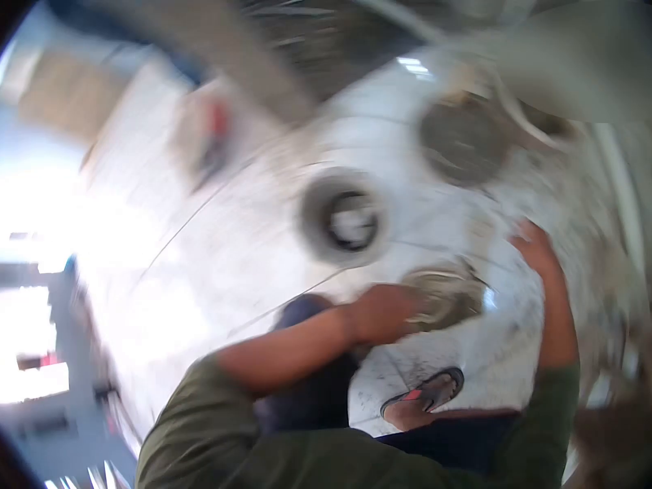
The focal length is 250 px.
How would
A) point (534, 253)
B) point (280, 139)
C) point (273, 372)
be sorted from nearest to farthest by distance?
point (273, 372), point (534, 253), point (280, 139)

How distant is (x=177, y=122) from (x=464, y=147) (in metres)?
1.058

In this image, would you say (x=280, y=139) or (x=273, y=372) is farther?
(x=280, y=139)

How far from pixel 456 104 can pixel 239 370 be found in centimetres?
70.6

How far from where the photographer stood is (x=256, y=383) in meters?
0.290

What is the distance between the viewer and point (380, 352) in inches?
26.59

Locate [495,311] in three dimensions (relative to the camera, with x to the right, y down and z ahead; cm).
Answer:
(47.7, 19.5, 57.5)

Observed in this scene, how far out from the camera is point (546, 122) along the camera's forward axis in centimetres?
36.4

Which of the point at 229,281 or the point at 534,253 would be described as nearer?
the point at 534,253

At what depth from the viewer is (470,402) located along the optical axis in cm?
58.6

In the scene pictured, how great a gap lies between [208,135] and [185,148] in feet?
0.496

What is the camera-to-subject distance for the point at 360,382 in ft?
2.275

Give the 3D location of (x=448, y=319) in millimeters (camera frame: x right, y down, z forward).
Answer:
(337, 212, 616)

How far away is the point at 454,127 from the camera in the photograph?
528mm

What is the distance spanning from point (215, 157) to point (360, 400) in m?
0.996

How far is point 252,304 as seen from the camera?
832 mm

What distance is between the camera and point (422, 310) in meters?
0.639

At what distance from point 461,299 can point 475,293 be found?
0.149ft

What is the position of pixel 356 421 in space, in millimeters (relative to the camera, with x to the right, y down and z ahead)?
(95, 599, 691)

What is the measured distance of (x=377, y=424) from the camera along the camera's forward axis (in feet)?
2.237

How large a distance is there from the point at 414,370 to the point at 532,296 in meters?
0.420

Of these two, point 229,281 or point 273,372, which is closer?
point 273,372

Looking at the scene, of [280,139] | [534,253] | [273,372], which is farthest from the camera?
[280,139]
